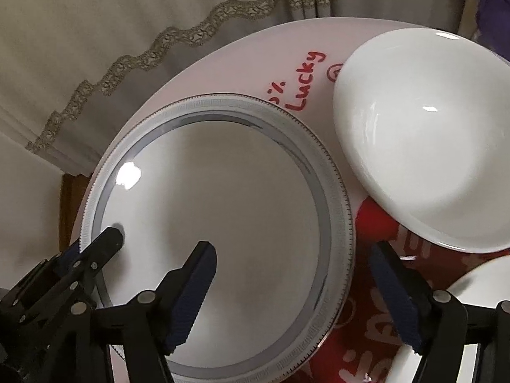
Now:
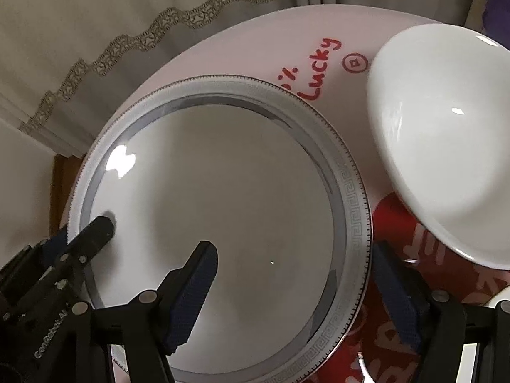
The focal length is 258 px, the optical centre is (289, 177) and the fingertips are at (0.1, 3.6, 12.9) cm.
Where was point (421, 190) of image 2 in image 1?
[397, 189]
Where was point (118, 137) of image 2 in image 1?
[124, 154]
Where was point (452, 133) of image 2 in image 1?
[431, 132]
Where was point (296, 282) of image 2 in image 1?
[284, 278]
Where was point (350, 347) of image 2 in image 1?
[340, 339]
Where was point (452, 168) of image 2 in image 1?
[432, 166]
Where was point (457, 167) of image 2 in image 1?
[437, 166]
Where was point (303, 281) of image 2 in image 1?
[290, 276]
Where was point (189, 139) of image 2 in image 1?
[190, 154]
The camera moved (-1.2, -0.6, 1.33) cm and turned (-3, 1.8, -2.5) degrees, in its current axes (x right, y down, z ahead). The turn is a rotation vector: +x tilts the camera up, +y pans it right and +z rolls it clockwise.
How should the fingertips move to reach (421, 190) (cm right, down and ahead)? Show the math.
In image 1: (397, 189)
Lens distortion: too large to triangulate
Depth by eye: about 13.1 cm
Right of the camera: about 7.5 cm
Down from the camera: about 0.8 cm
From the fingertips = (right, down, depth) - fingertips = (7.5, 0.8, 13.1) - (0.1, 3.6, 12.9) = (7.4, -2.8, 0.2) cm
If I closed now, would that point be between the fingertips? no
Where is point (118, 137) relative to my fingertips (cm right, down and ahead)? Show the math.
In image 1: (124, 154)
Lens distortion: too large to triangulate
Depth by eye: about 15.1 cm
Right of the camera: about -12.0 cm
Down from the camera: about -2.8 cm
From the fingertips = (right, down, depth) - fingertips = (-12.0, -2.8, 15.1) - (0.1, 3.6, 12.9) = (-12.1, -6.4, 2.2) cm
If I closed now, would that point be between the fingertips? no
